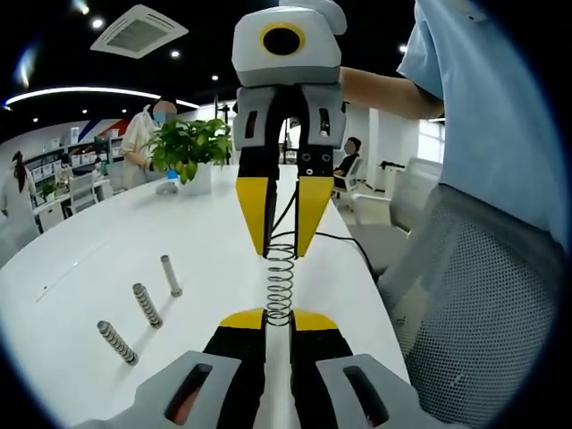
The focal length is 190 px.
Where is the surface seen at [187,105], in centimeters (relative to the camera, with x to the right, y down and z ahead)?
(-274.9, -345.1, 424.9)

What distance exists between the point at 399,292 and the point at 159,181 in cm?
137.9

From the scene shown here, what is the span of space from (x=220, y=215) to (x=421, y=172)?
1.104m

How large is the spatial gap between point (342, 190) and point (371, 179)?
216.5cm

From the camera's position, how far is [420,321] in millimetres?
157

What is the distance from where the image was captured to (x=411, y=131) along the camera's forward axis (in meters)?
3.428

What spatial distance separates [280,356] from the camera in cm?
14.3

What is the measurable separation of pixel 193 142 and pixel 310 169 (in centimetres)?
62.7

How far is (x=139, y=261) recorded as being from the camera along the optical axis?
0.874ft

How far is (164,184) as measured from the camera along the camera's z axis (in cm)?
75.6

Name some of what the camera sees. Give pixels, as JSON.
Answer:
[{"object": "spring", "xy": [279, 281]}]

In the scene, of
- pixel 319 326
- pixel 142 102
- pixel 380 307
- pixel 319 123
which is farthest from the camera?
pixel 142 102

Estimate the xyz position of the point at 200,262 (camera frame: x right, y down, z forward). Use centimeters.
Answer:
(-13.0, 6.4, 28.2)

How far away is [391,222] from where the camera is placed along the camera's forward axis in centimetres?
110.4

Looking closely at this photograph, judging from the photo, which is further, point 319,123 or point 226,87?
point 226,87

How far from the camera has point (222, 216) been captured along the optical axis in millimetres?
471

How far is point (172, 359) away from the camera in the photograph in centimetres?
12.2

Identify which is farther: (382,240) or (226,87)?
(226,87)
